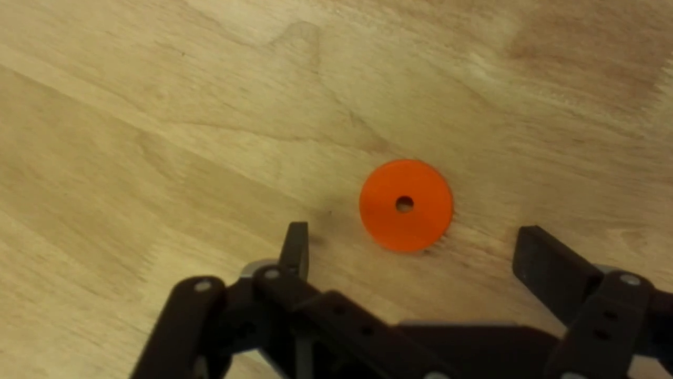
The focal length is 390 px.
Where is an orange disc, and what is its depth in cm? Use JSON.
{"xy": [405, 195], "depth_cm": 15.4}
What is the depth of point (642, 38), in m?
0.14
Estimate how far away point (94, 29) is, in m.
0.18
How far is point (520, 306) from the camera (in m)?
0.16
